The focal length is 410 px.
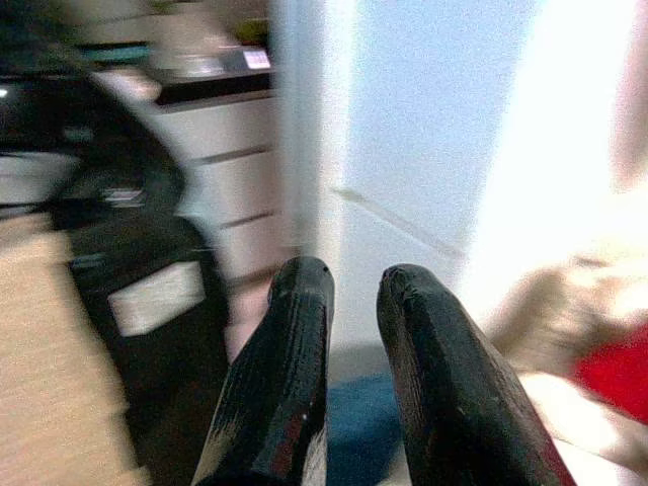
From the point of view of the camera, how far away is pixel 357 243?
343 mm

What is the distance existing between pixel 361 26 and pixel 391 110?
58 mm

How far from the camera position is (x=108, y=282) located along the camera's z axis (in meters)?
0.33

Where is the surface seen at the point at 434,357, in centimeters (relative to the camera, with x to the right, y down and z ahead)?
(1.7, 1.8, 6.4)

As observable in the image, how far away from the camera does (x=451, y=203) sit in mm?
251

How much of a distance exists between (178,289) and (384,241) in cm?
19.8

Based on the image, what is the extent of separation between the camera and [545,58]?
0.19 m

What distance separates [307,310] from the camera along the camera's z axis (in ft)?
0.24

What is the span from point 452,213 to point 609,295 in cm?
10.7

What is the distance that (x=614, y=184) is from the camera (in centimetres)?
35.7

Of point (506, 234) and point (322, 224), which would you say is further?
point (322, 224)

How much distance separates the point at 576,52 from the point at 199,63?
0.92 meters

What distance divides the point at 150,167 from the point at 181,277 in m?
0.10

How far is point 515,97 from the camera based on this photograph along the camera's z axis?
20.3 cm

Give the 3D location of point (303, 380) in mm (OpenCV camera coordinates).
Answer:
(-3, 21, 60)

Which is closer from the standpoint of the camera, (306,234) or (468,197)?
(468,197)

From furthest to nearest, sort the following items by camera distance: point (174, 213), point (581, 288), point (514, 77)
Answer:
point (174, 213) → point (581, 288) → point (514, 77)

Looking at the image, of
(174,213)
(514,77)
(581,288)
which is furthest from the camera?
(174,213)

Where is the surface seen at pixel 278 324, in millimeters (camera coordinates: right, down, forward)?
(-8, 14, 70)

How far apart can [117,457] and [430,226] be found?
1.218 feet

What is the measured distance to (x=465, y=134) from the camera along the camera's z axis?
23.0 cm

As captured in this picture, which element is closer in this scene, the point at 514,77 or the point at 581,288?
the point at 514,77

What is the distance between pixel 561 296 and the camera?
27.5 centimetres
